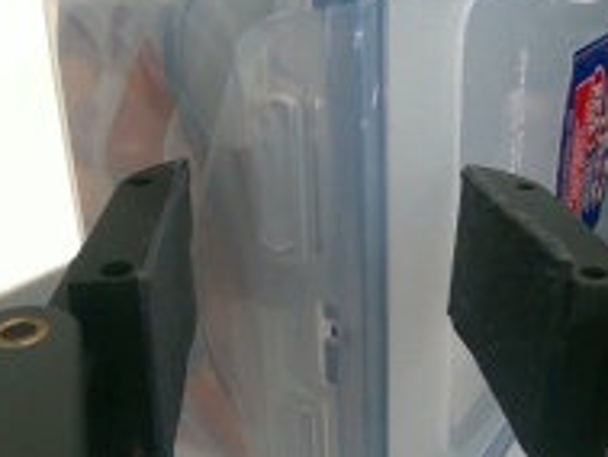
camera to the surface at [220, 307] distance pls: 14.2 cm
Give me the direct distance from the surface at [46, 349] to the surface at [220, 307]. 6.9 cm
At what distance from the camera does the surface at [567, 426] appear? 8.9 cm
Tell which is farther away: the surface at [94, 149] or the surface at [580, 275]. the surface at [94, 149]
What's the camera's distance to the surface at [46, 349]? 7.3 cm
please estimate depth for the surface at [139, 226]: 9.3 cm
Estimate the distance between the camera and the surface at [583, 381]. 8.7 cm
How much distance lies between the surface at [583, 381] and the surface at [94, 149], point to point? 11.8 cm
